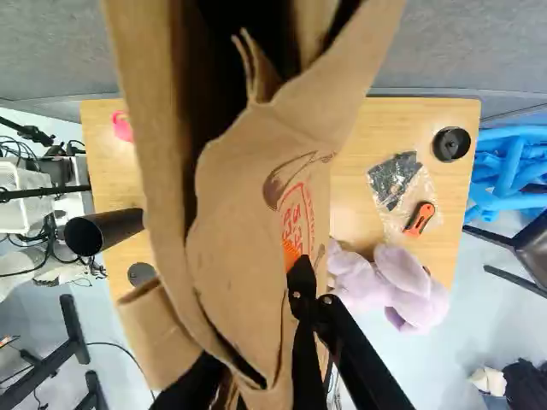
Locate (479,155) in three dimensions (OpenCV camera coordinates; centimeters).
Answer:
(105.4, -30.6, 104.6)

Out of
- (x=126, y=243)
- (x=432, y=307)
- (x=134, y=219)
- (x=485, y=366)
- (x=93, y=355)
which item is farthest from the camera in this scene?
(x=93, y=355)

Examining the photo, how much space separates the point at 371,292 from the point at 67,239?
2.228 ft

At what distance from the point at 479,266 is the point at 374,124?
1483 mm

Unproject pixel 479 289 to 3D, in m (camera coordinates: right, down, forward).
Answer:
(1.384, 0.524, 1.369)

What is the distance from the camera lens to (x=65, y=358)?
4.428 feet

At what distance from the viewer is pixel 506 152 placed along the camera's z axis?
1002mm

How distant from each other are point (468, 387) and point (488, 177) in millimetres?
1681

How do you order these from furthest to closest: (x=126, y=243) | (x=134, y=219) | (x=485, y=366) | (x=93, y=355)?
(x=93, y=355) > (x=485, y=366) > (x=126, y=243) > (x=134, y=219)

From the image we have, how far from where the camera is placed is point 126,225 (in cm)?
49.7

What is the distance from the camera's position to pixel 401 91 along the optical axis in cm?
55.4

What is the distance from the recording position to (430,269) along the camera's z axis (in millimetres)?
602

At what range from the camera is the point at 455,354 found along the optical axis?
1475mm

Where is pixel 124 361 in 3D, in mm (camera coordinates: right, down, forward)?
(-1176, 1129, 1522)

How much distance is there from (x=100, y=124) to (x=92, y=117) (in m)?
0.026

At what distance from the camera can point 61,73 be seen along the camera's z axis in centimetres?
43.7

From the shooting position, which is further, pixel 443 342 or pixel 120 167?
pixel 443 342

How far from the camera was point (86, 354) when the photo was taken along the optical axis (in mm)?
1502

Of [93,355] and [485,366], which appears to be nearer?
[485,366]

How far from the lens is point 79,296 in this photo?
1425mm

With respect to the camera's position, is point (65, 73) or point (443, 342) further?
point (443, 342)

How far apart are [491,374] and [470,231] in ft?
3.571

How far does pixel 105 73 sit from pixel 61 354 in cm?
191.0
